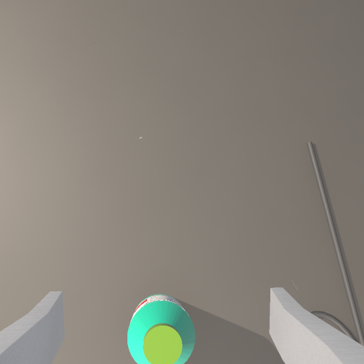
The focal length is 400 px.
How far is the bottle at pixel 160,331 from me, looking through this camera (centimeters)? 30.5 cm
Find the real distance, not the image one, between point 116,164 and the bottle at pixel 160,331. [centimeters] 21.9 cm
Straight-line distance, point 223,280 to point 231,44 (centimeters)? 29.2 cm
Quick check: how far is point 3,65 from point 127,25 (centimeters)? 15.9 cm
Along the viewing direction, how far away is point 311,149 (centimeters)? 48.0 cm
